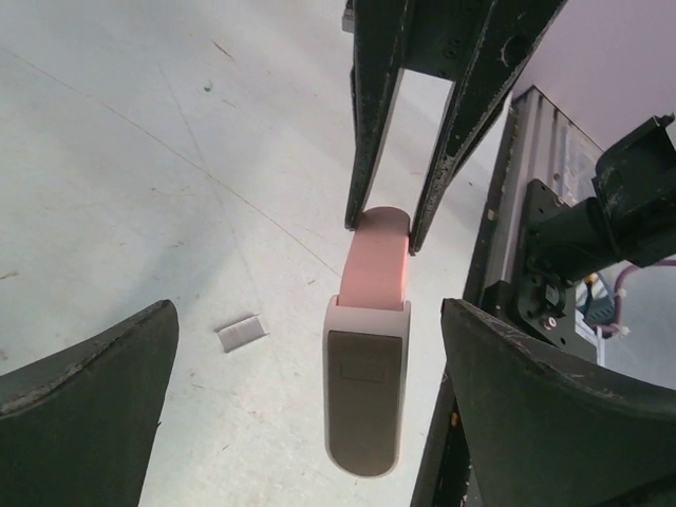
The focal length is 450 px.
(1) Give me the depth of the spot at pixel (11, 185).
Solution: approx. 0.220 m
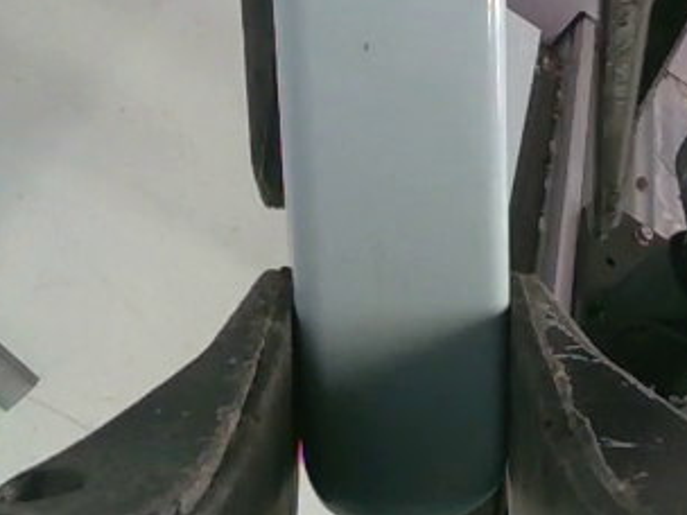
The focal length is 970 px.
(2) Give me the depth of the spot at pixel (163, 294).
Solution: approx. 0.373 m
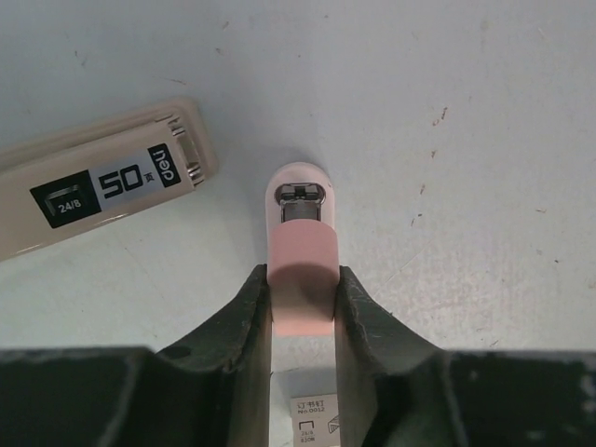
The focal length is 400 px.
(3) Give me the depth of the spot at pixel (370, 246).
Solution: approx. 0.175 m
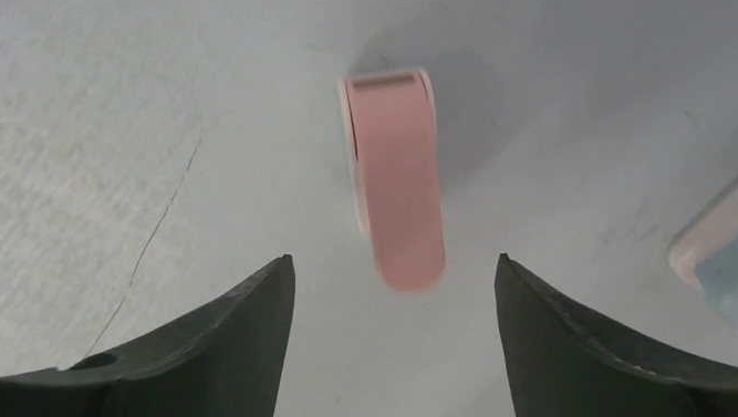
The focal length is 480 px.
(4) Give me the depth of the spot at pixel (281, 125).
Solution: approx. 0.161 m
